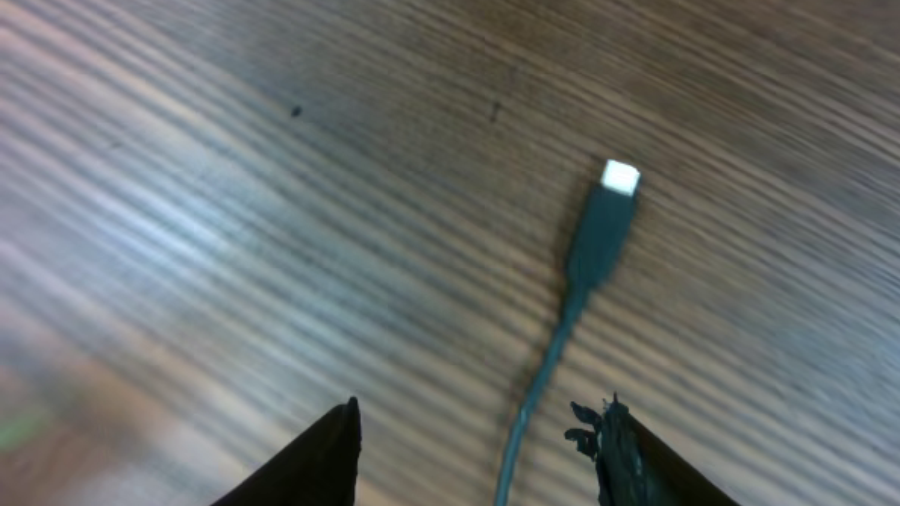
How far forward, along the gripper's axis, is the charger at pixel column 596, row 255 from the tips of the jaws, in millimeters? About 43 millimeters along the axis.
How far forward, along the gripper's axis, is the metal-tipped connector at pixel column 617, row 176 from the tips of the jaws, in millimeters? About 47 millimeters along the axis.
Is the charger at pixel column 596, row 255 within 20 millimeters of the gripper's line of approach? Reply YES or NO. NO
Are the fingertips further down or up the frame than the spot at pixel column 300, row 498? In the frame, the fingertips appear further up.
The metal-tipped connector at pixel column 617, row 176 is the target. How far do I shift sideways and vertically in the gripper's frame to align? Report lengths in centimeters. It's 3.4 centimeters right and 3.7 centimeters up in the gripper's frame.
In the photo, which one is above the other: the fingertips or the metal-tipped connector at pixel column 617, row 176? The metal-tipped connector at pixel column 617, row 176 appears above the fingertips in the photo.
